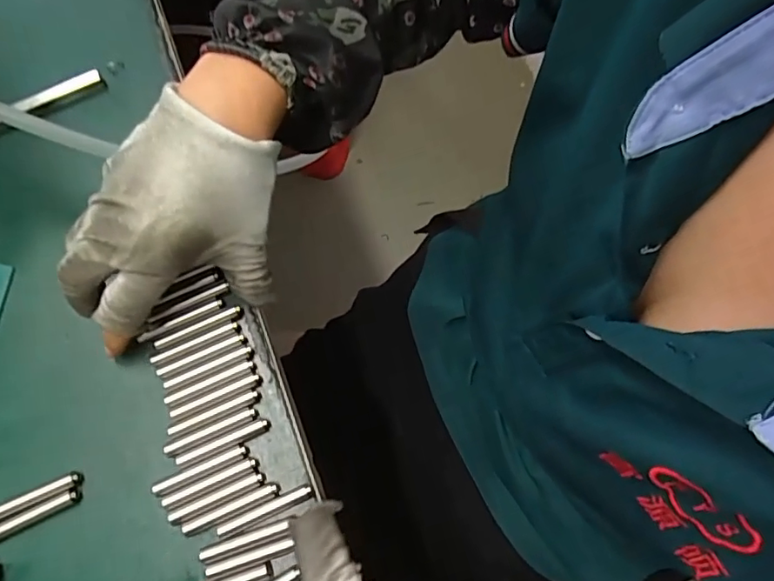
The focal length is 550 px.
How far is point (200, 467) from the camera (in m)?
0.27
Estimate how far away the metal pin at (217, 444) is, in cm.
27.8
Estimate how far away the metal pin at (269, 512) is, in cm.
26.8
